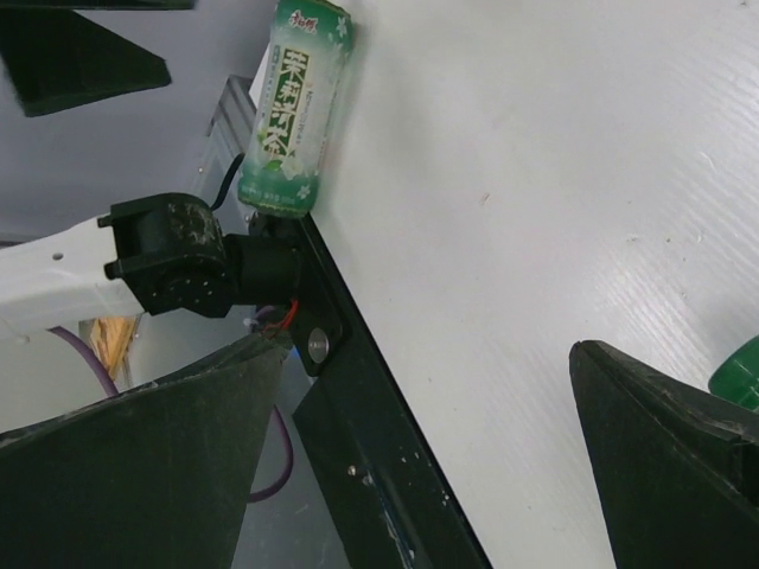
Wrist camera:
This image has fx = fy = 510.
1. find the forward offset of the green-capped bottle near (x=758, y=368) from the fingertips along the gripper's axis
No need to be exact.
About 0.01 meters, forward only.
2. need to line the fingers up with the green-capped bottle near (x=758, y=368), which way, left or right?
right
